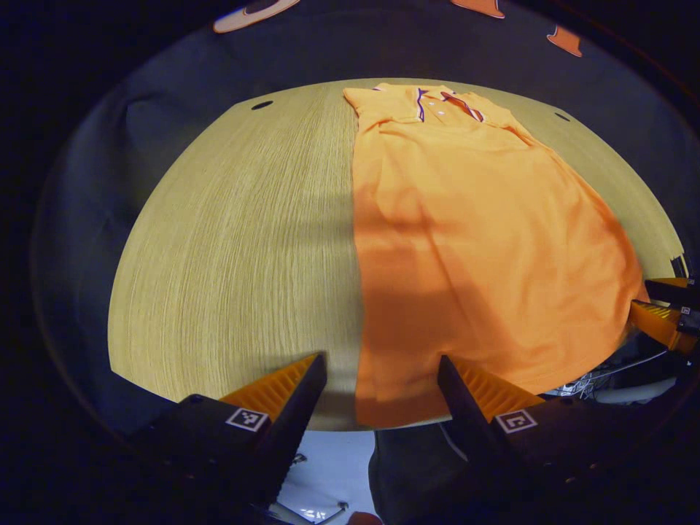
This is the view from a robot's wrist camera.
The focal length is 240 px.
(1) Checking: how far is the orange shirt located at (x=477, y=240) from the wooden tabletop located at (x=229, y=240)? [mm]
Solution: 222
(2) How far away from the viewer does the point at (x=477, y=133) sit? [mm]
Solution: 240
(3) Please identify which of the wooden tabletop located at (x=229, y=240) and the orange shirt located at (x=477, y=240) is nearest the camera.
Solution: orange shirt
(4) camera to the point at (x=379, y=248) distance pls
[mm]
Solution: 178
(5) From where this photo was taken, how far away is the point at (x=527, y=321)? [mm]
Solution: 134
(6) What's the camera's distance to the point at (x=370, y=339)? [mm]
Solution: 150
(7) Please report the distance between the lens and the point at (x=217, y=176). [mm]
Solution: 266
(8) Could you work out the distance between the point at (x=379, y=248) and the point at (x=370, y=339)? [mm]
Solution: 78
